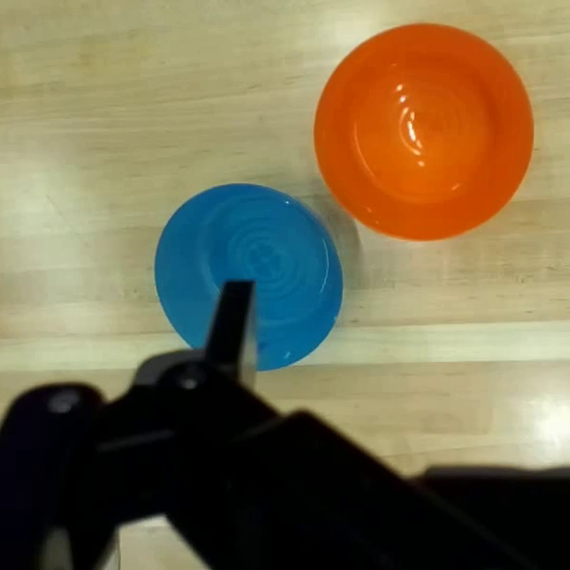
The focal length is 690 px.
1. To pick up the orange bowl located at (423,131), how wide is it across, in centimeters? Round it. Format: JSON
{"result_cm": 13}
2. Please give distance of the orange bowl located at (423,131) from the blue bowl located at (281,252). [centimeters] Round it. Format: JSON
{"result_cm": 12}
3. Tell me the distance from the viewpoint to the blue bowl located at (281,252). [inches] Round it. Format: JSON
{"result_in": 18}
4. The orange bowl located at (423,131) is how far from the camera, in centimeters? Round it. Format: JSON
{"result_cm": 43}
